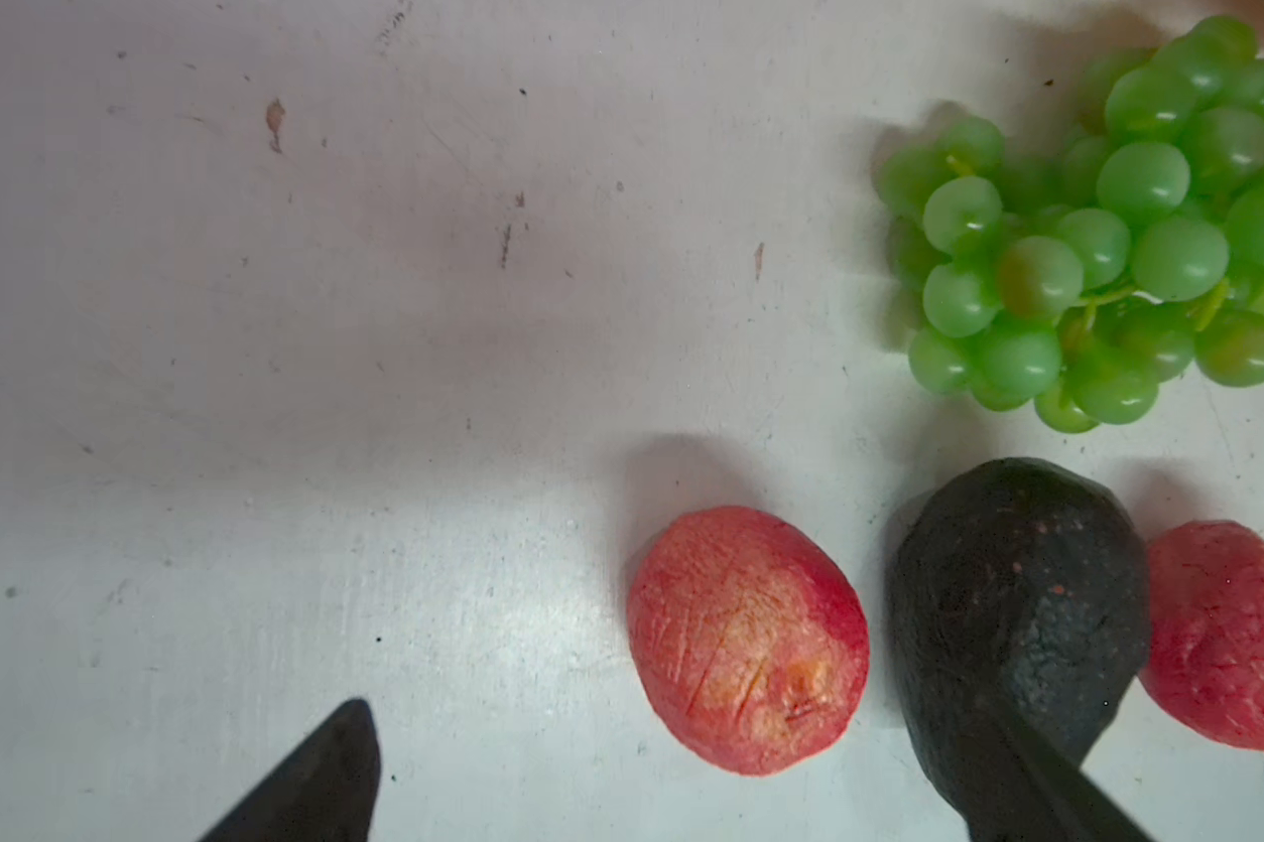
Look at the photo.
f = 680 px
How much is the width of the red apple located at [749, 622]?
5.2 centimetres
